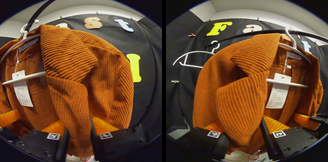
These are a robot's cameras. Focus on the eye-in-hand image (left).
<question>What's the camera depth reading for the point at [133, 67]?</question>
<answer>About 483 millimeters</answer>
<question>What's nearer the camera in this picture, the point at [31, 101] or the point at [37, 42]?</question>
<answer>The point at [37, 42]</answer>
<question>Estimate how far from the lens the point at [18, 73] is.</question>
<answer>About 103 millimeters</answer>
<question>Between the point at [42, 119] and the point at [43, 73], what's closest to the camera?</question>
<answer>The point at [43, 73]</answer>
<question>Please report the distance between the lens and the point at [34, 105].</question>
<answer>About 119 millimeters</answer>
